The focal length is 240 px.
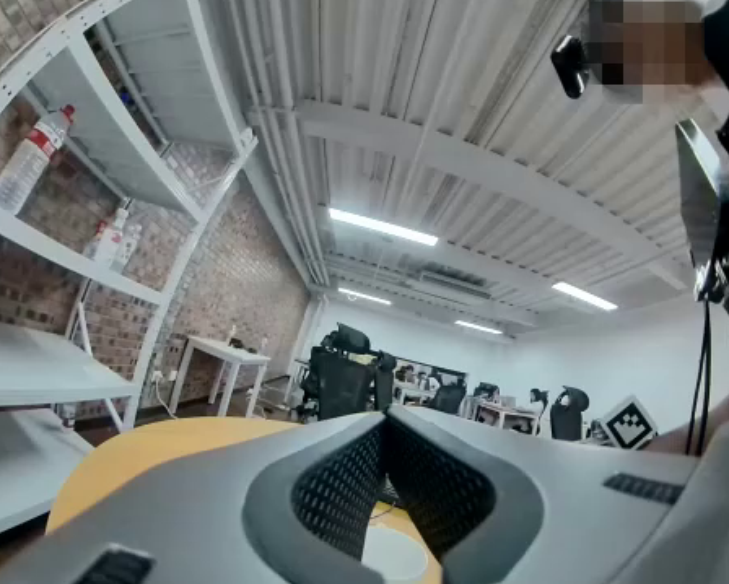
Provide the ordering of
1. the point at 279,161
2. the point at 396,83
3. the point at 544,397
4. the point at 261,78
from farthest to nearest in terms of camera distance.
the point at 544,397
the point at 279,161
the point at 396,83
the point at 261,78

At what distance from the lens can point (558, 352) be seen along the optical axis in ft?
11.854

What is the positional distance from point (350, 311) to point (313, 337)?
86.9 cm

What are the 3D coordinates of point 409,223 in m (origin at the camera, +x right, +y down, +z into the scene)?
(0.587, -0.913, 3.156)

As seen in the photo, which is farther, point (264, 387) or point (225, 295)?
point (264, 387)

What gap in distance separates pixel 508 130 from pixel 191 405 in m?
3.779

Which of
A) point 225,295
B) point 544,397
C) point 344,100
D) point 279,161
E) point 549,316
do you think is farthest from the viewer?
point 549,316

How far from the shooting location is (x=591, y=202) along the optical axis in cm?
167.8

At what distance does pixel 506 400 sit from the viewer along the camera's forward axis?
363.2cm

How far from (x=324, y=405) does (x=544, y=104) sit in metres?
2.513

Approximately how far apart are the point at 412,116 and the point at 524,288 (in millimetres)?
2933

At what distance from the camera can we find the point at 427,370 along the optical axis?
4.296m

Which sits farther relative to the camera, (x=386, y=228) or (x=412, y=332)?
(x=412, y=332)

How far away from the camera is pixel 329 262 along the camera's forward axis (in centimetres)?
453.9

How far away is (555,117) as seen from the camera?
1.305 meters

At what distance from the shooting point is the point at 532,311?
168.93 inches

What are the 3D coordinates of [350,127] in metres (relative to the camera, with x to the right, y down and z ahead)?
(-0.126, -1.290, 1.726)

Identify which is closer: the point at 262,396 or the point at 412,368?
the point at 262,396

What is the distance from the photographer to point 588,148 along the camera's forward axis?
1362 millimetres

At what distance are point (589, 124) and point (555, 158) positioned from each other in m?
0.430

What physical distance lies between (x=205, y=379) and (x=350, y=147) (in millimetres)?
2793

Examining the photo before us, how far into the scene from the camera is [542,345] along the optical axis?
3.972 meters

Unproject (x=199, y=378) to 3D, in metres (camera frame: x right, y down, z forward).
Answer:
(-1.673, 0.857, 2.175)
